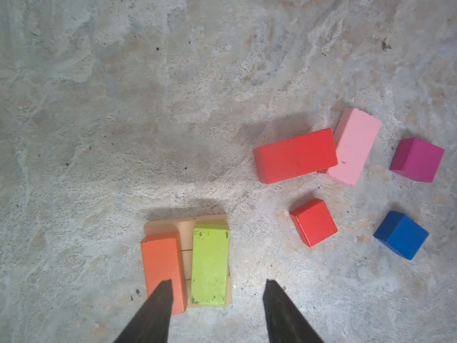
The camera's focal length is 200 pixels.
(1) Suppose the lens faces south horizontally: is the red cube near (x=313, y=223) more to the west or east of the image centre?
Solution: west
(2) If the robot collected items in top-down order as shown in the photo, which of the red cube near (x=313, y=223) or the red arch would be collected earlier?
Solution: the red arch
